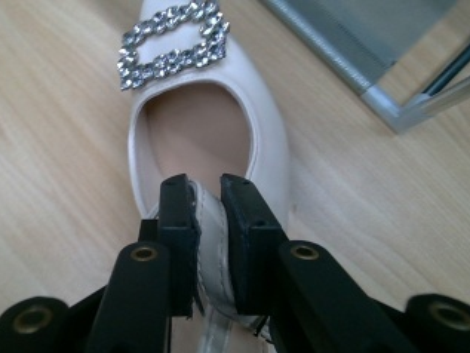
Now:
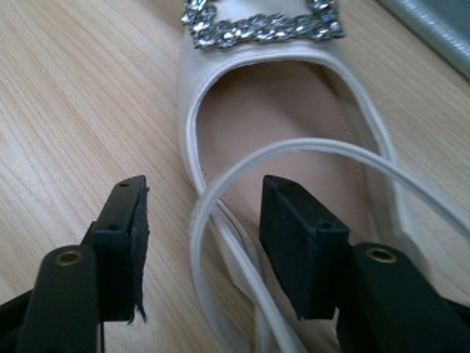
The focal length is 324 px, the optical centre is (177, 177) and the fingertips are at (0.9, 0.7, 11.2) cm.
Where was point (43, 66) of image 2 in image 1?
[41, 82]
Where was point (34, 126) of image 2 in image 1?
[36, 131]
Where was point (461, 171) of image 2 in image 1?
[355, 159]
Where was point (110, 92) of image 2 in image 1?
[98, 104]
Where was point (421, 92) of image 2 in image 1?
[328, 103]
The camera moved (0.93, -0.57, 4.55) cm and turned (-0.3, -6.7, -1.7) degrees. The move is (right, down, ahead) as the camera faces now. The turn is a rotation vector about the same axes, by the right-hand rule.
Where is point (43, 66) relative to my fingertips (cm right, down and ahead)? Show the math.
In image 1: (41, 82)
Lens distortion: small
Corrected for the turn = (41, 82) rotated by (0.3, 6.7, 1.7) degrees = (86, 81)
Shift in x = 86 - 43 = 43 px
Pixels from centre = 86 - 177 = -91 px
Depth = (focal length × move right - pixels from centre × move ahead) / shift = (324 × 0.93 - (-91) × 4.55) / 43 = (301.32 - (-414.05)) / 43 = 715.37 / 43 = 16.6 cm
Right of the camera = (x - centre x) × depth / focal length = (43 - 177) × 16.6 / 324 = -6.9 cm
Down from the camera = (y - centre y) × depth / focal length = (66 - 177) × 16.6 / 324 = -5.7 cm
From the fingertips = (right, down, depth) - fingertips = (-6.9, -5.7, 16.6) - (0.9, 0.7, 11.2) = (-7.8, -6.4, 5.4) cm
Between the fingers? no
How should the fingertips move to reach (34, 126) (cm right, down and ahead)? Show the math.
In image 1: (36, 131)
Lens distortion: small
Corrected for the turn = (36, 131) rotated by (0.3, 6.7, 1.7) degrees = (80, 128)
Shift in x = 80 - 34 = 46 px
Pixels from centre = 80 - 177 = -97 px
Depth = (focal length × move right - pixels from centre × move ahead) / shift = (324 × 0.93 - (-97) × 4.55) / 46 = (301.32 - (-441.35)) / 46 = 742.67 / 46 = 16.1 cm
Right of the camera = (x - centre x) × depth / focal length = (34 - 177) × 16.1 / 324 = -7.1 cm
Down from the camera = (y - centre y) × depth / focal length = (126 - 177) × 16.1 / 324 = -2.5 cm
From the fingertips = (right, down, depth) - fingertips = (-7.1, -2.5, 16.1) - (0.9, 0.7, 11.2) = (-8.0, -3.2, 4.9) cm
Between the fingers? no
